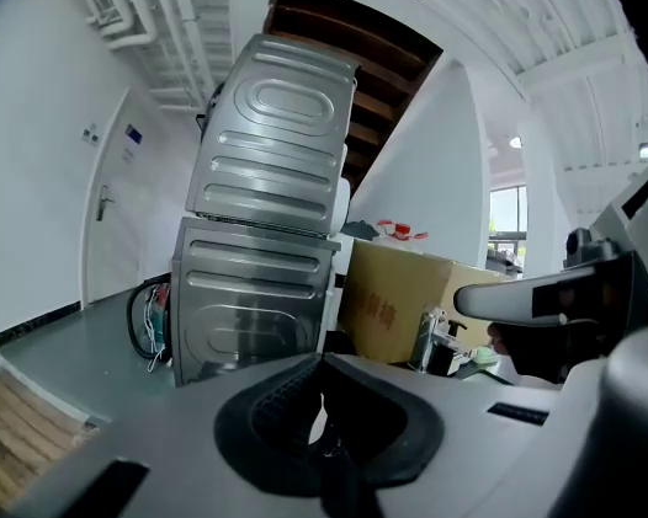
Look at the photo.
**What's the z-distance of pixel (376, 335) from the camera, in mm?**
roughly 640 mm

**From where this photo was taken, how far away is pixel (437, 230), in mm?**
roughly 1088 mm

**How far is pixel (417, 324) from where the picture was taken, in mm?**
roughly 482 mm

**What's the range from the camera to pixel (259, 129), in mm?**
roughly 511 mm

